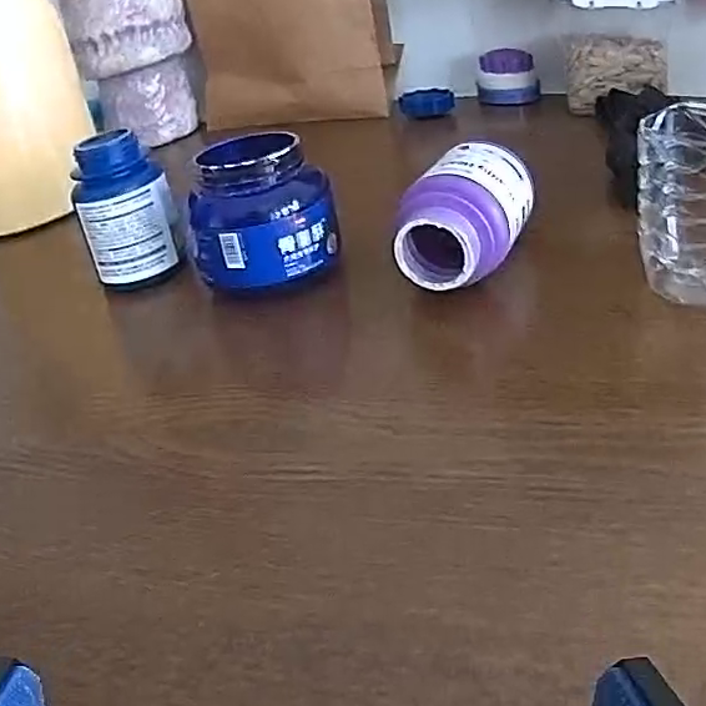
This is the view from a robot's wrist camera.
[request] Would the blue bottle at column 125, row 208 sit on the left once the photo is rotated through 180 degrees?
[reply] No.
[request] Suppose the blue jar gets carried past the purple bottle at column 463, row 218 to its far side. Would it go right or left across the image?
[reply] Right.
[request] Suppose the frame gets spun around a half turn. Would the blue bottle at column 125, row 208 then be to the right or left of the blue jar?
[reply] Right.
